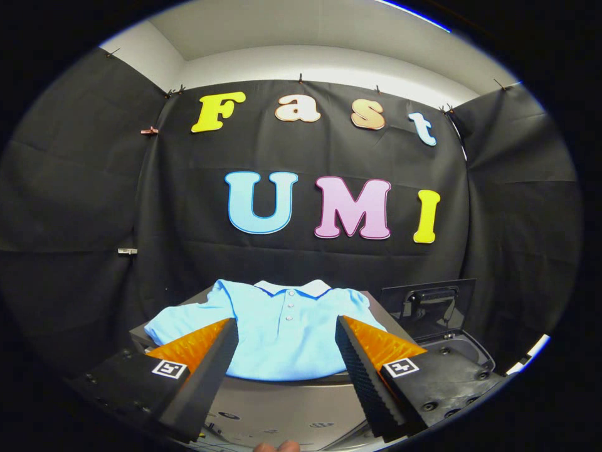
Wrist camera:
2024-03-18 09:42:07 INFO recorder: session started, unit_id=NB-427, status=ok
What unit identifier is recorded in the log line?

The recorded unit identifier is NB-427.

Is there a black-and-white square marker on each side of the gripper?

Yes, a black-and-white square marker is visible on each side of the gripper.

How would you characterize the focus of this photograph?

Generally sharp and clear.

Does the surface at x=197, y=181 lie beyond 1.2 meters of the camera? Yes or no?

No

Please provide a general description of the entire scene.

A light blue collared shirt lies on a flat surface between the two dark jaws of a gripper. Behind it, black fabric is hung as a backdrop and decorated with large, colorful letters. The view is circular, with dark corners typical of a fisheye lens.

